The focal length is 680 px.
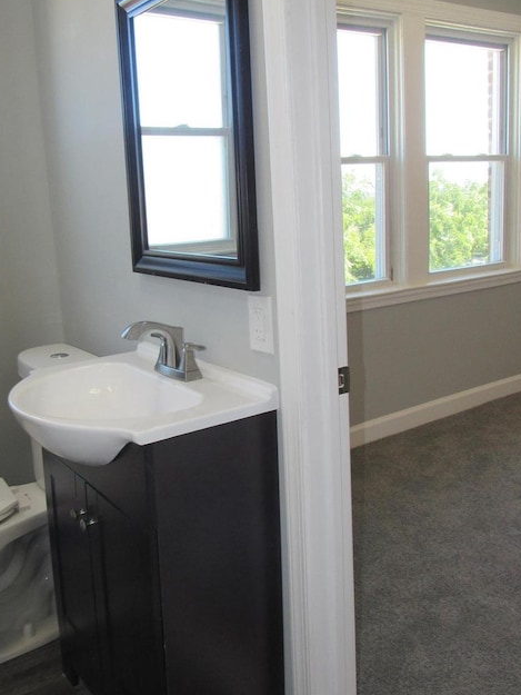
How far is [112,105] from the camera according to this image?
1987 millimetres

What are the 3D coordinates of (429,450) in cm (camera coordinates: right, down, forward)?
(86, 52, 354)

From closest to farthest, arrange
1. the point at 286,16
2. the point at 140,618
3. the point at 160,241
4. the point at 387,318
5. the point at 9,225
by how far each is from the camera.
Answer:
1. the point at 286,16
2. the point at 140,618
3. the point at 160,241
4. the point at 9,225
5. the point at 387,318

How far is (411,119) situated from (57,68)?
77.6 inches

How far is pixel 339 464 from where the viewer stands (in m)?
1.52

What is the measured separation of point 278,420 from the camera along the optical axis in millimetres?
1528

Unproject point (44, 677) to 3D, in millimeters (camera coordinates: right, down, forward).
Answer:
(-633, 965, 2047)

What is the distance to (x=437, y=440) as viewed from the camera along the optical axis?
3662 millimetres

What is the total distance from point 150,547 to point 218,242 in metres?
0.70

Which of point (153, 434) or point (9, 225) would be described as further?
point (9, 225)

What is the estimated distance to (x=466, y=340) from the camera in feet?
13.2

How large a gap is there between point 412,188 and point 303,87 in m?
2.44

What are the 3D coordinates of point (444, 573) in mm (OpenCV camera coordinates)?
(647, 788, 2469)

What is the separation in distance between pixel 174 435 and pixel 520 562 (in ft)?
5.59

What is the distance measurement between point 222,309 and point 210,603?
661 mm

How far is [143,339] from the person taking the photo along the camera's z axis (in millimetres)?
2023

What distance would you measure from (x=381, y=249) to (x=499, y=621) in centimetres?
201

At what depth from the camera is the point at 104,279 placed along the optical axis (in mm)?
2269

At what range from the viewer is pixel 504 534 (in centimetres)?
273

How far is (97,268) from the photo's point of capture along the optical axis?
7.58 ft

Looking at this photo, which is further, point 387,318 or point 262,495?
point 387,318

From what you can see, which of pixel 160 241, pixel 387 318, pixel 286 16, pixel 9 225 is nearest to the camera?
pixel 286 16

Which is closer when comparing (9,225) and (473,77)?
(9,225)
